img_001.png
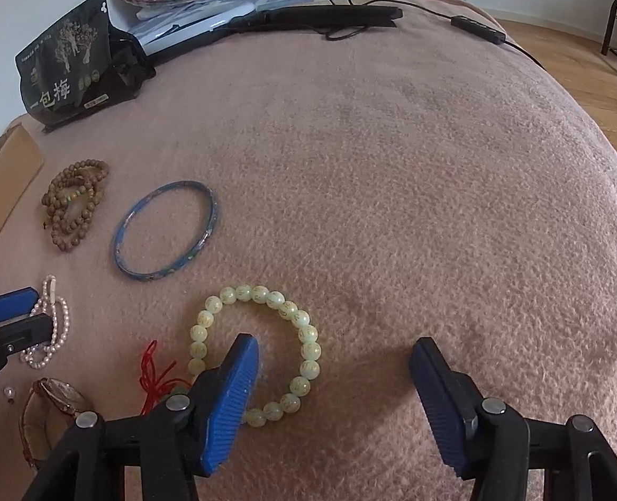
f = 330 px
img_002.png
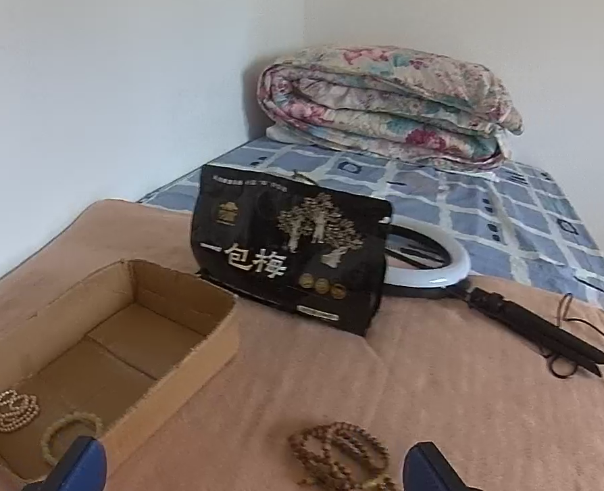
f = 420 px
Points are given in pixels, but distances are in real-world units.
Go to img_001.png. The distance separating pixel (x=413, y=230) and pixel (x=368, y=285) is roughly 3.5 centimeters.
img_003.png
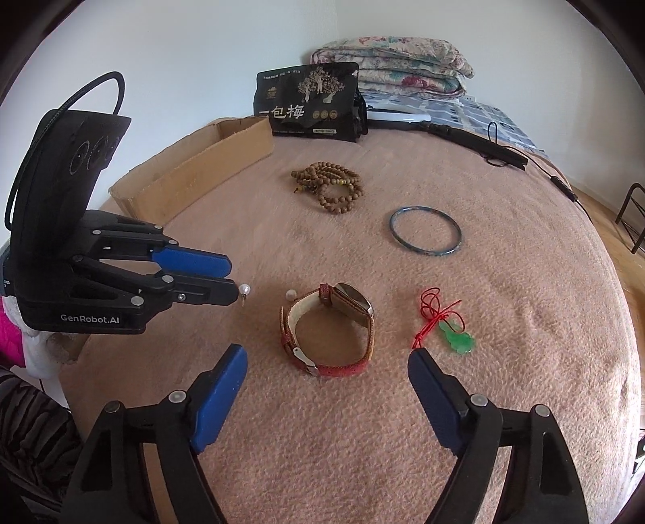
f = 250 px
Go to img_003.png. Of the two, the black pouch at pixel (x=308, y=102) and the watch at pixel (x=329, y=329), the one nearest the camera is the watch.
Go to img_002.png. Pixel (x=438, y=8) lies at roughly 132.0 centimeters from the camera.
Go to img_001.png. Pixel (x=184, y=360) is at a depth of 13.3 centimeters.
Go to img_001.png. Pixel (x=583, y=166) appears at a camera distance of 14.9 centimeters.
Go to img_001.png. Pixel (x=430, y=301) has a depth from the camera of 12.7 centimeters.
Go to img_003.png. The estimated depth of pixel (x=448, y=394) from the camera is 7.4 centimeters.
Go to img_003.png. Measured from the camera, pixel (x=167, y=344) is 16.2 centimeters away.
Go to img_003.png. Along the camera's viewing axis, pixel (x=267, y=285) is 19.1 centimeters out.
